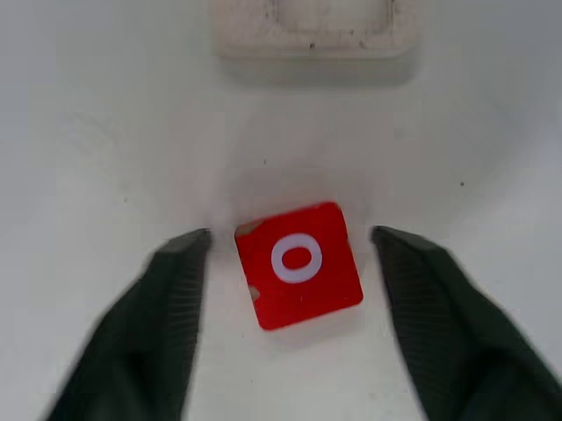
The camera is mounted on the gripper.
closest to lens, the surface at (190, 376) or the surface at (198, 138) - the surface at (190, 376)
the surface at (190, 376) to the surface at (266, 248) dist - 3.8 centimetres
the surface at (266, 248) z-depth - 9.8 centimetres
